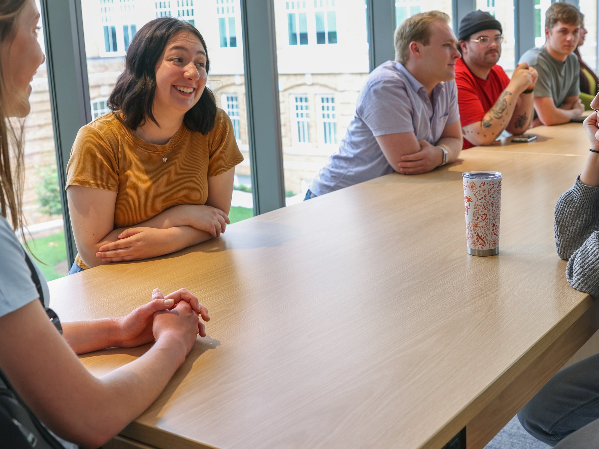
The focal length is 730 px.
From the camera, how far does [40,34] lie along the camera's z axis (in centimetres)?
262

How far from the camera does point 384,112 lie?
2605 millimetres

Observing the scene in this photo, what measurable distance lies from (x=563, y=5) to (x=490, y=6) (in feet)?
5.38

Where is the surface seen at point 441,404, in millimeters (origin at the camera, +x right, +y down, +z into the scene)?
(186, 235, 947)

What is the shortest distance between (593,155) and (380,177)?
111 centimetres

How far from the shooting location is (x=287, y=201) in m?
3.75

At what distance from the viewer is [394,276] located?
1.49 metres

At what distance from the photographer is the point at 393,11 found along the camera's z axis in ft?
13.7

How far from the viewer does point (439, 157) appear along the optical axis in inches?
104

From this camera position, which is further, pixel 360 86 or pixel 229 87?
pixel 360 86

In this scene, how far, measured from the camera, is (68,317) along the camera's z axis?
4.46 ft

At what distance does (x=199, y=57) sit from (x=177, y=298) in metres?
0.85

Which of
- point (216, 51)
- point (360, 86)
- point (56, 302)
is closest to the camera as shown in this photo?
point (56, 302)

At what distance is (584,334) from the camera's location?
4.36 ft

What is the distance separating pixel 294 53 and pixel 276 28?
8.6 inches

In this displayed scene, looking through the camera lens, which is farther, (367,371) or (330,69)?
(330,69)

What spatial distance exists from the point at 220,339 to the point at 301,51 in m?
2.73

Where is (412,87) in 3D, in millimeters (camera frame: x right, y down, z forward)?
(430, -521, 2713)

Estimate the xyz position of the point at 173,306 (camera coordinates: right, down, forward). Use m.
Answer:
(-0.20, 0.13, 1.22)

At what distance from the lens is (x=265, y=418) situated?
3.12 feet

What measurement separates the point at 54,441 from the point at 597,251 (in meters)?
0.95

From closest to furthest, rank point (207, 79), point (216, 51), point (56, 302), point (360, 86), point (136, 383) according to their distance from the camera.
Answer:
point (136, 383)
point (56, 302)
point (207, 79)
point (216, 51)
point (360, 86)

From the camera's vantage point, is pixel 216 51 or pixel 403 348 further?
pixel 216 51
